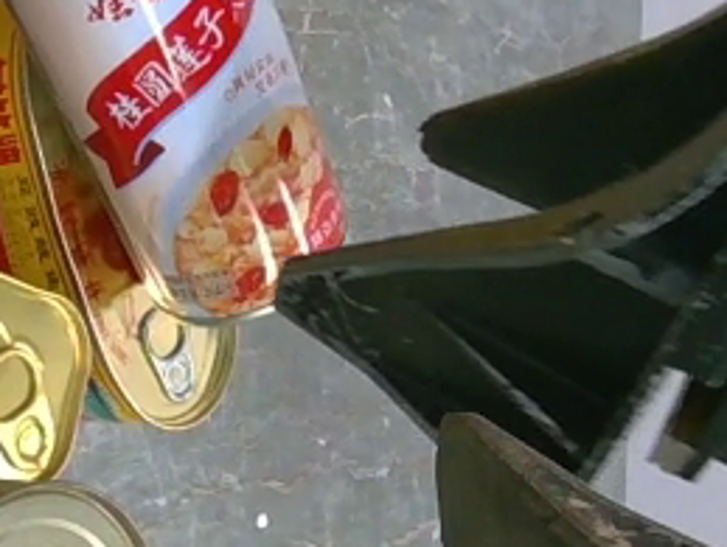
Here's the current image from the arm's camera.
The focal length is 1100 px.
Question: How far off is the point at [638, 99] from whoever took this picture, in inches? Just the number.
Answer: 11.0

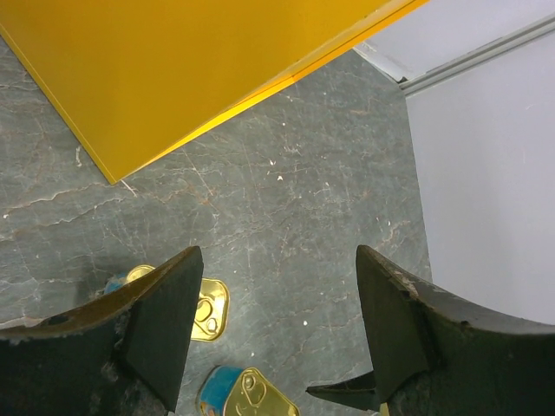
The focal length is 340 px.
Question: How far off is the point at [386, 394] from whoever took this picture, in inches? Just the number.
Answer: 4.1

